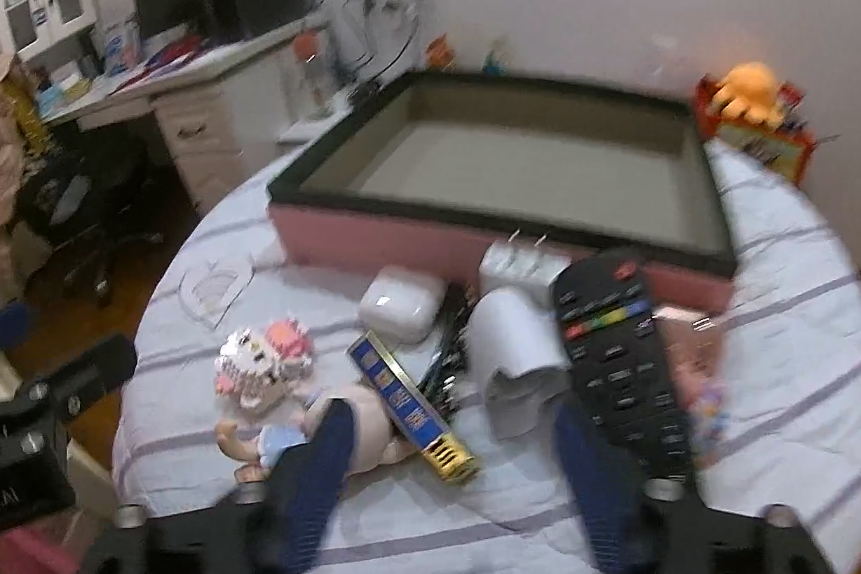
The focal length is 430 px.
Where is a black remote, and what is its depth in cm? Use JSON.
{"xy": [623, 353], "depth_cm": 16.0}
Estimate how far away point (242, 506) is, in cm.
7.0
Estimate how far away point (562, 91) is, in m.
0.363
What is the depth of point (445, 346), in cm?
22.1
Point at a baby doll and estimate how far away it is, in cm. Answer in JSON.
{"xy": [373, 430], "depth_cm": 17.3}
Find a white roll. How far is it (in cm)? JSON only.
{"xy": [516, 363], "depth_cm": 16.6}
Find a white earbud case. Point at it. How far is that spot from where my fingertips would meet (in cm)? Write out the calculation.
Where the fingertips would meet: at (456, 420), depth ≈ 12.9 cm
White earbud case: at (399, 304), depth ≈ 23.3 cm
Forward = object depth − fingertip depth = 23.3 − 12.9 = 10.4 cm
Right of the fingertips ≈ -3.0 cm
Down from the fingertips ≈ -3.5 cm
Straight-line distance = √(forward² + right² + down²) = √(10.4² + (-3.0)² + (-3.5)²) = 11.4 cm
